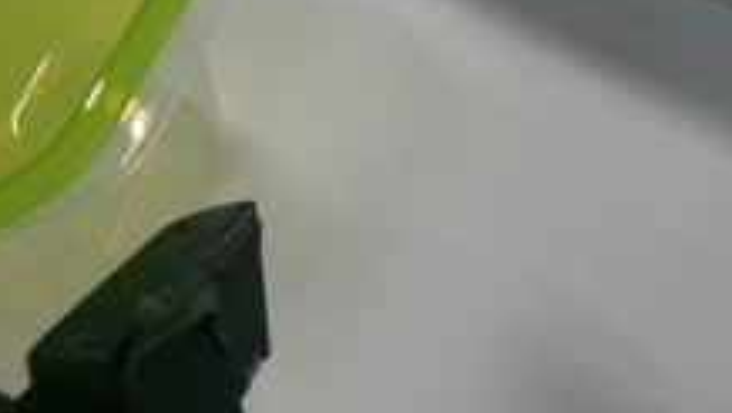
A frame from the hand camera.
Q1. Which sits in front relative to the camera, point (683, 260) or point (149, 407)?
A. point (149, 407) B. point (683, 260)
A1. A

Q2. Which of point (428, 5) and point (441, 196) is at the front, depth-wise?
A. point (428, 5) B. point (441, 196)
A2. B

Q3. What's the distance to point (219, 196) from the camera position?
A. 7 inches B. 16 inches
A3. A

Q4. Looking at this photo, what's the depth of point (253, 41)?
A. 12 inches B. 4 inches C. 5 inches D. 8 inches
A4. D

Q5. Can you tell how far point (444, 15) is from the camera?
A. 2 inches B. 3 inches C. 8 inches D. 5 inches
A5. C

